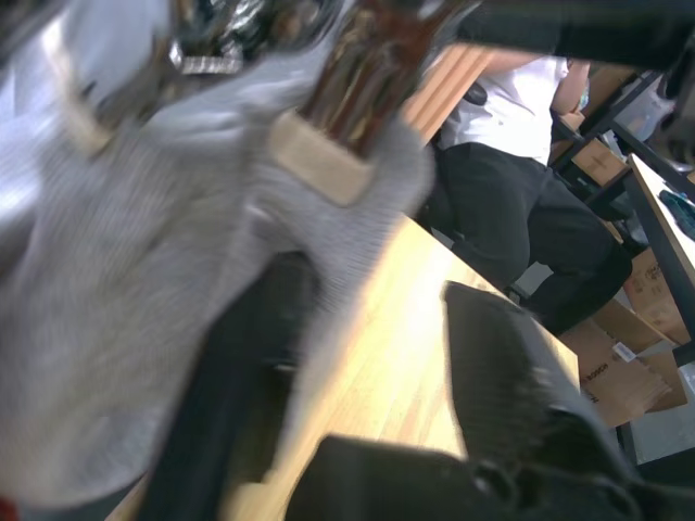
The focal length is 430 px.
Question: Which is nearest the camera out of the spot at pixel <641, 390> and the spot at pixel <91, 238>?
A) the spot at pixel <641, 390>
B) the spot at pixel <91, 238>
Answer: B

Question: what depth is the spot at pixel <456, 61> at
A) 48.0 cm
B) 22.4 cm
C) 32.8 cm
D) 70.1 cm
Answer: C

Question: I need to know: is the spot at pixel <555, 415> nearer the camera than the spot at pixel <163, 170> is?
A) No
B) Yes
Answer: B

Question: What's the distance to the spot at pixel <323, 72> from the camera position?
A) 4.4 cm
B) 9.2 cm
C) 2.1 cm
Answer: B

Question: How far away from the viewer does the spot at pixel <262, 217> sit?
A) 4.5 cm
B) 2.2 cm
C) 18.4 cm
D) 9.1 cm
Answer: D

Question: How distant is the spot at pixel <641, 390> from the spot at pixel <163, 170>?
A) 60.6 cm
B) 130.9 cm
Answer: B

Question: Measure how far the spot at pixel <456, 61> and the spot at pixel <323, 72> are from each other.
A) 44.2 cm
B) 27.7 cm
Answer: B

